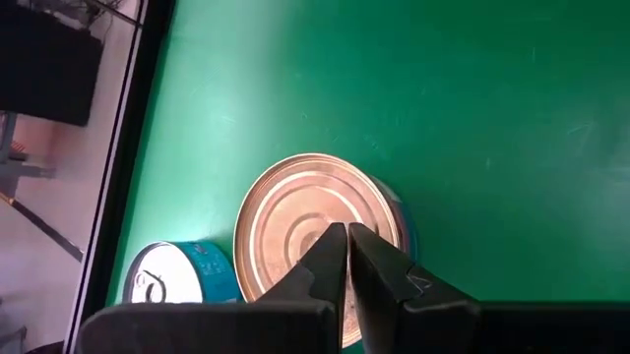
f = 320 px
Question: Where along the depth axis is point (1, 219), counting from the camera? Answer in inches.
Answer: 109.6 in.

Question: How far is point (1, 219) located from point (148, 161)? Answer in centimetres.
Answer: 365.2 cm.

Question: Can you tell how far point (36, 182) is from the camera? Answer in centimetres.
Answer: 247.2 cm.

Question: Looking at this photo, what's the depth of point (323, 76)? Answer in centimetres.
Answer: 19.7 cm.

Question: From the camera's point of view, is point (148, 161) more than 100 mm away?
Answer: Yes.

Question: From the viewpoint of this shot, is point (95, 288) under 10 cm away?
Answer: No.

